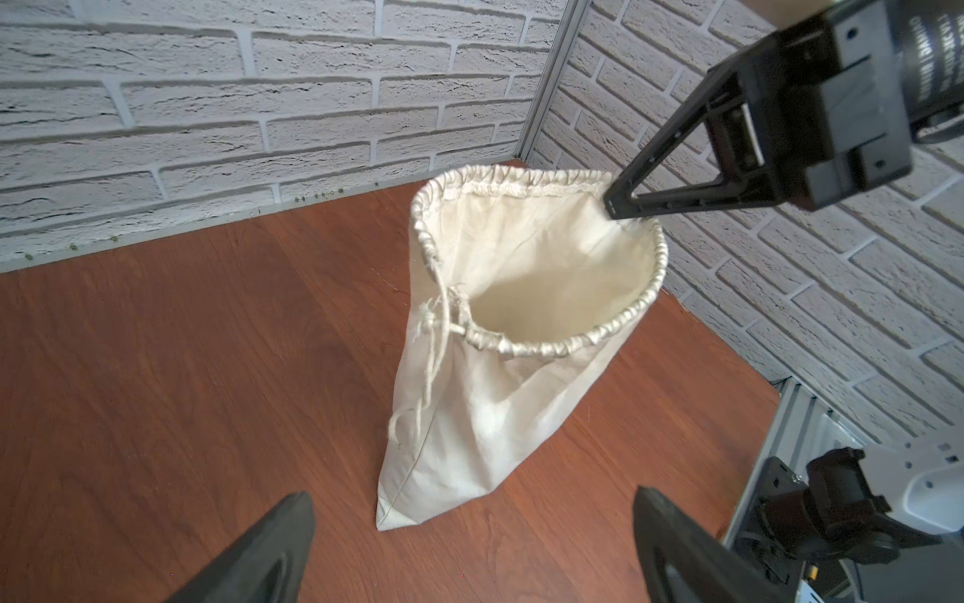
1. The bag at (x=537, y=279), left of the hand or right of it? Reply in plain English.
Right, no doubt.
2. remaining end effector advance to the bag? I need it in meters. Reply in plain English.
0.15 m in the pointing direction.
